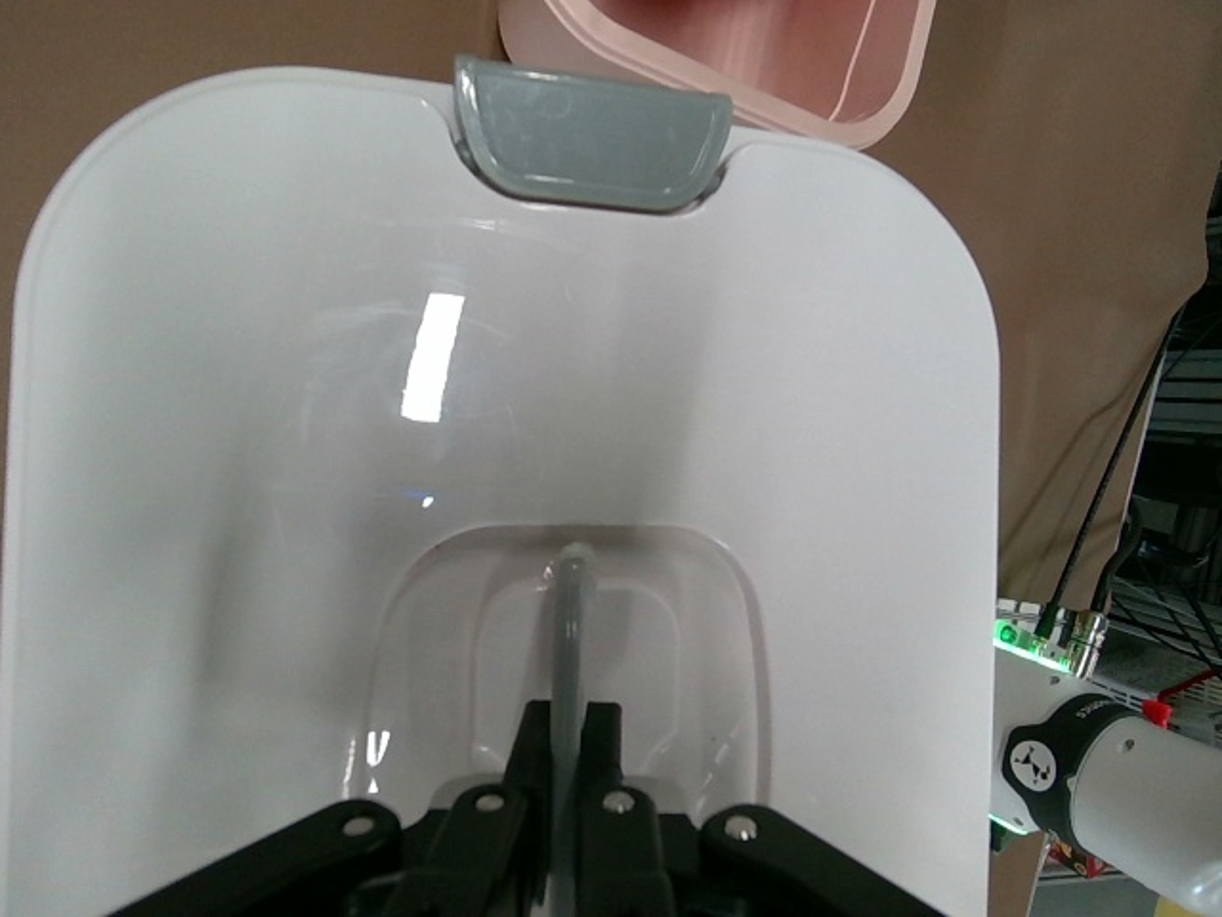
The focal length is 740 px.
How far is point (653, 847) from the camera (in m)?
0.102
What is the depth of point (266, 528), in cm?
17.5
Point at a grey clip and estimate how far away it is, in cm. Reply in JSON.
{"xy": [562, 138], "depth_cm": 15.9}
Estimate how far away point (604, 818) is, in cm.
11.2
